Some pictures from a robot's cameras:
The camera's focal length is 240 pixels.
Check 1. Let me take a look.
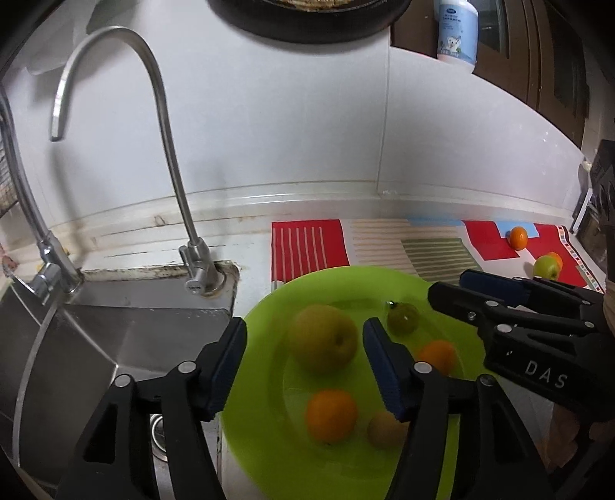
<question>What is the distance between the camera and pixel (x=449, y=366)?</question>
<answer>14 centimetres</answer>
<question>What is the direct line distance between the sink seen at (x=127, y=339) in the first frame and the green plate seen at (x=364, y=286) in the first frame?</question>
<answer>34 centimetres</answer>
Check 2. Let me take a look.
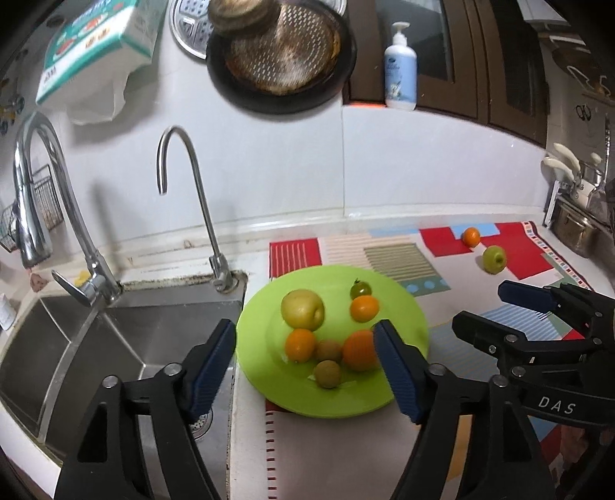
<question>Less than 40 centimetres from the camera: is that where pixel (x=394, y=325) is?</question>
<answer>yes</answer>
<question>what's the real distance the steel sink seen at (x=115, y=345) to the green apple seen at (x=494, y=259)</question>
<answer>65 centimetres</answer>
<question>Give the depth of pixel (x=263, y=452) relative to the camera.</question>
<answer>15 centimetres</answer>
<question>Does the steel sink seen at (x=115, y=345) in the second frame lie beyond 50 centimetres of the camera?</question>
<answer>no</answer>
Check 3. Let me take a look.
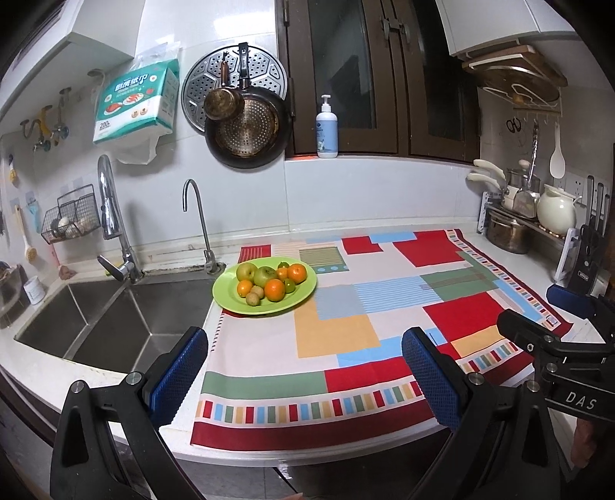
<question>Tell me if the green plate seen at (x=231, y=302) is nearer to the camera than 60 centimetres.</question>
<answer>yes</answer>
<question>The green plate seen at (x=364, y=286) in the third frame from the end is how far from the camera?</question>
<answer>22 centimetres</answer>
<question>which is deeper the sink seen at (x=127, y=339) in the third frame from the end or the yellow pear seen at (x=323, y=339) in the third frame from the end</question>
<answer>the sink</answer>
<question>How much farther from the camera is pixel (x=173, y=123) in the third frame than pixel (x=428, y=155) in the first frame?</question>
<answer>23 centimetres</answer>
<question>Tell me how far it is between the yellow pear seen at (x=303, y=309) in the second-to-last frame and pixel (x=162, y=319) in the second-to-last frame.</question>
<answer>25 centimetres</answer>
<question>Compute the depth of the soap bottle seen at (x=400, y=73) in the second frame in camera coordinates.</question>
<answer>29 centimetres</answer>
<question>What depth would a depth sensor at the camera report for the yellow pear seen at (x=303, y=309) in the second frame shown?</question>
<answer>25 centimetres</answer>
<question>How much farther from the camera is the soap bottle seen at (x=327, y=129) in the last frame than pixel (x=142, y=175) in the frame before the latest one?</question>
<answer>23 centimetres</answer>
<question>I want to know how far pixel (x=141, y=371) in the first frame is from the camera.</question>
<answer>34 centimetres</answer>
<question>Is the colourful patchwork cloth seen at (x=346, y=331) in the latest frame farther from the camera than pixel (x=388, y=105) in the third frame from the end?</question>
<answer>yes</answer>
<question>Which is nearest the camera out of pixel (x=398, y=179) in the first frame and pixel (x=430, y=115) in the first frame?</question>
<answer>pixel (x=430, y=115) in the first frame</answer>
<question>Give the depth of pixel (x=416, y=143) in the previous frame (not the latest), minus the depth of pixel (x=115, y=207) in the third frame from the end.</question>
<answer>9 centimetres</answer>
